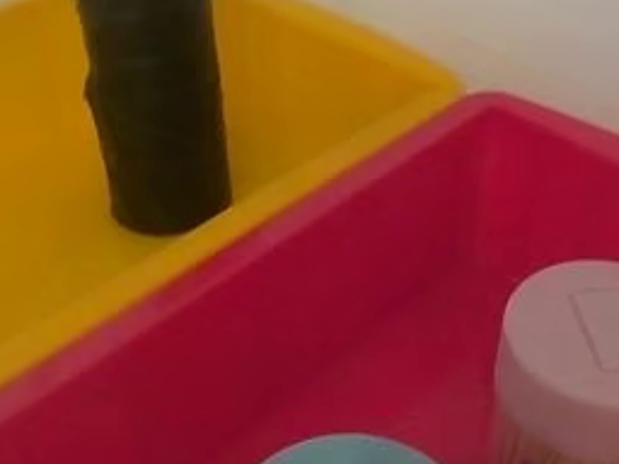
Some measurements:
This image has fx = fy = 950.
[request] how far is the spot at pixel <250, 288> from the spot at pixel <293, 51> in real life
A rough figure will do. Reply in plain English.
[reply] Just about 15 cm.
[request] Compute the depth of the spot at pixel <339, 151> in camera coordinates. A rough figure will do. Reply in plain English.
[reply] The spot at pixel <339, 151> sits about 32 cm away.
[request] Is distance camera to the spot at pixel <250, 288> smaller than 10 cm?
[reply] No.
